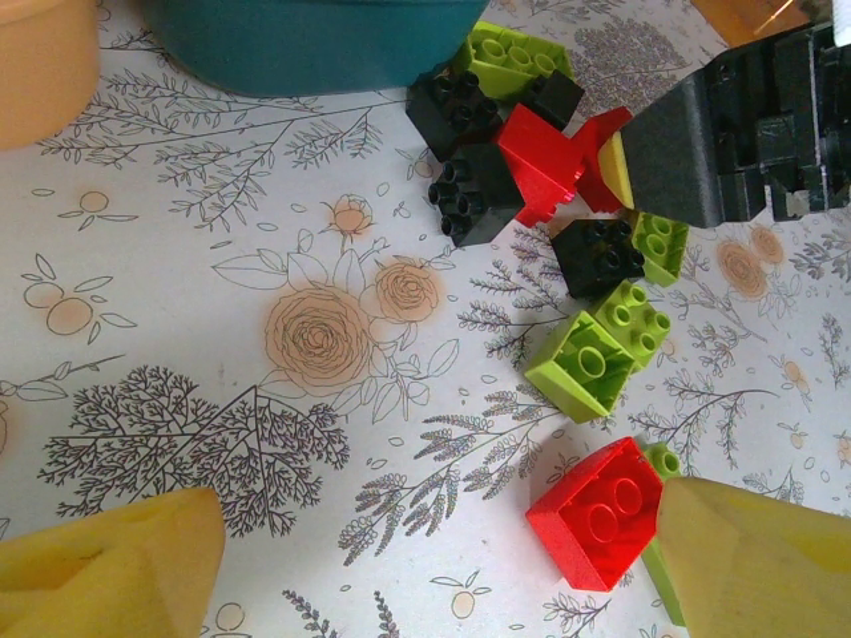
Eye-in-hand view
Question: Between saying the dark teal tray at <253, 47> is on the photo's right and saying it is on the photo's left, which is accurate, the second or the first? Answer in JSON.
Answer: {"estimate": "the second"}

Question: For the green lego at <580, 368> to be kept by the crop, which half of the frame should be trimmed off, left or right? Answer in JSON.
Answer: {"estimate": "left"}

